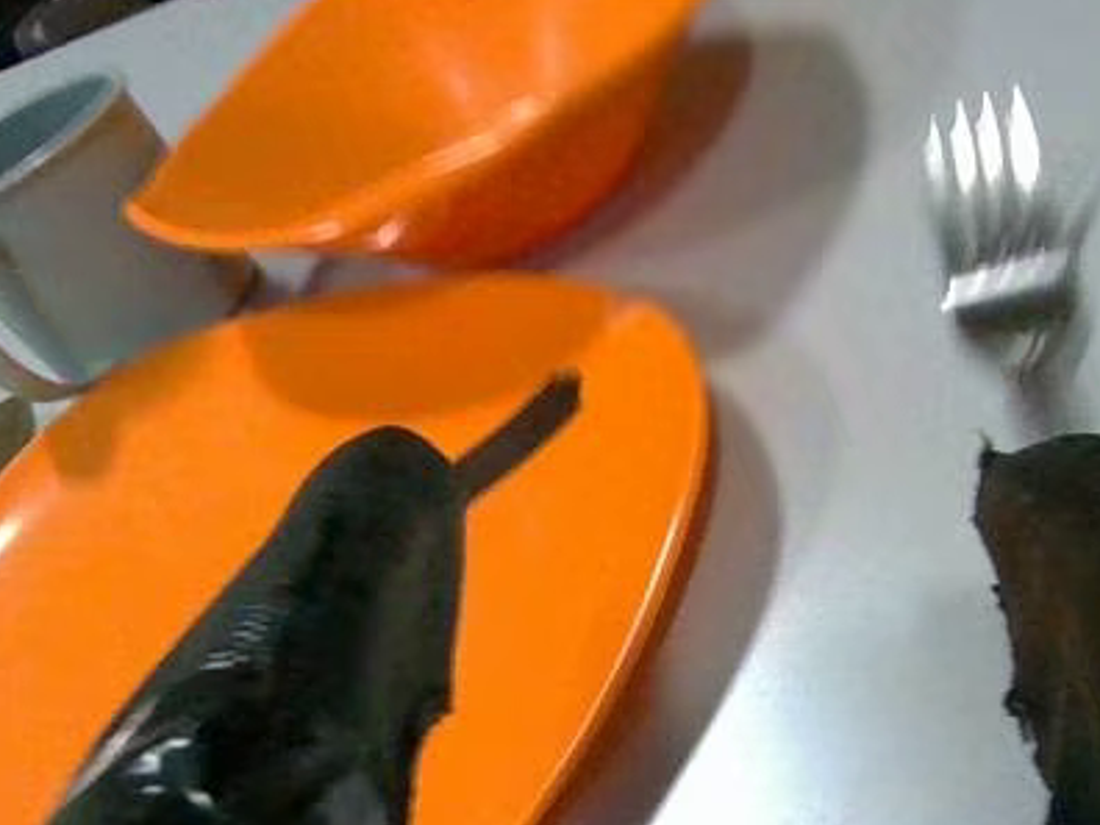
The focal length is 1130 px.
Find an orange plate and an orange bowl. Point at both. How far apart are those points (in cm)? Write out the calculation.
Orange plate: pixel (134, 506), depth ~ 31.1 cm
Orange bowl: pixel (462, 90), depth ~ 39.8 cm
Gap across the image ~ 15.9 cm
Depth gap = 39.8 - 31.1 = 8.7 cm
Straight-line distance = sqrt(gap across the image**2 + depth gap**2) = sqrt(15.9**2 + 8.7**2) = 18.1 cm
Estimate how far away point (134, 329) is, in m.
0.36
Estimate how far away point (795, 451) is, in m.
0.23
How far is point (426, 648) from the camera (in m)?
0.09
